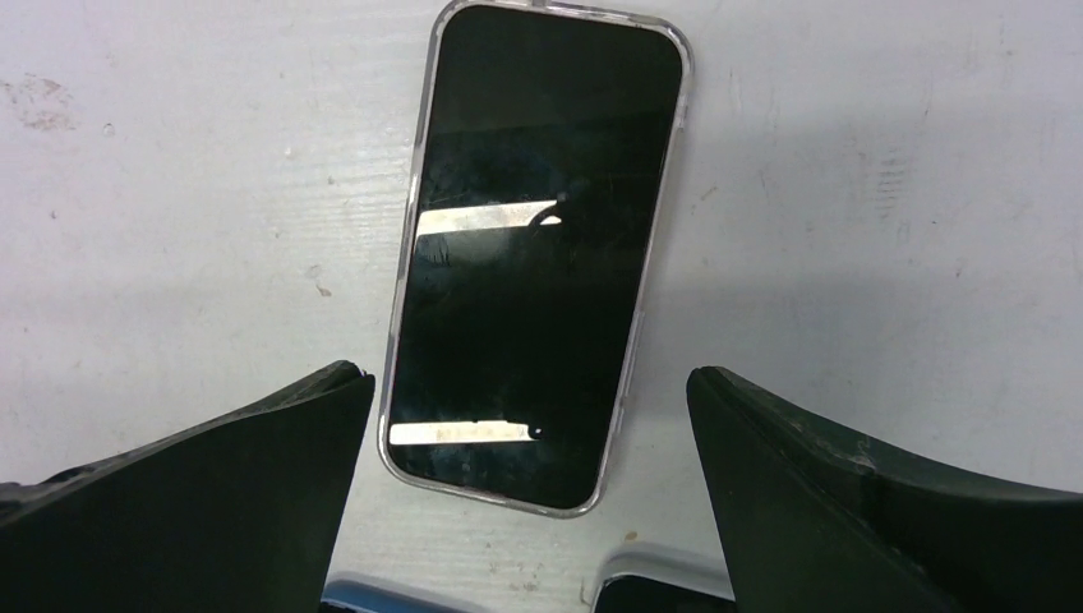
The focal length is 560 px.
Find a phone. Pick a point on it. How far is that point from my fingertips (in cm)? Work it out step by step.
Where the fingertips would meet: at (526, 373), depth ≈ 14.9 cm
Phone: at (558, 79), depth ≈ 15.7 cm
Ahead = object depth - fingertip depth = 15.7 - 14.9 = 0.8 cm
Right of the fingertips ≈ 0.9 cm
Down from the fingertips ≈ -8.2 cm
Distance = √(ahead² + right² + down²) = √(0.8² + 0.9² + (-8.2)²) = 8.3 cm
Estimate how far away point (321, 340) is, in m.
0.189
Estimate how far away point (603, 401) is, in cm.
17.0
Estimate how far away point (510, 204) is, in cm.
16.5
